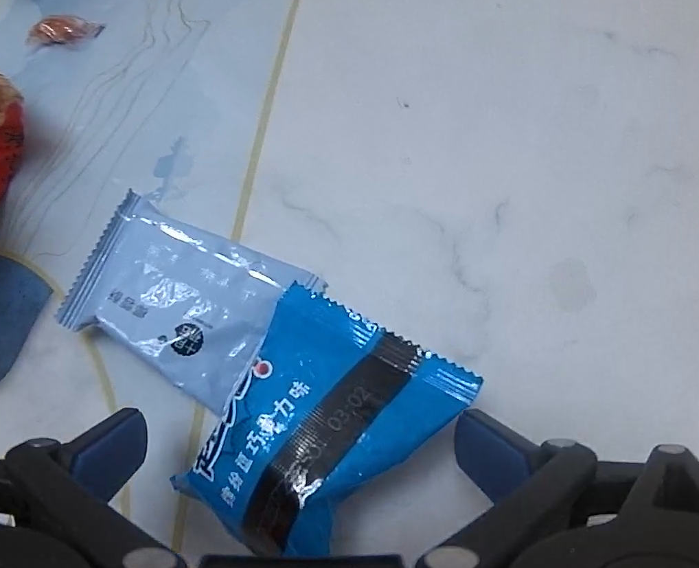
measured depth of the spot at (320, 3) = 25.5 cm
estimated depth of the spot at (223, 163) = 21.6 cm
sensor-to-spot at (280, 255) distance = 19.5 cm
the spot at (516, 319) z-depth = 17.6 cm
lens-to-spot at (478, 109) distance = 21.4 cm
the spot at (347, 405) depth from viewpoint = 13.5 cm
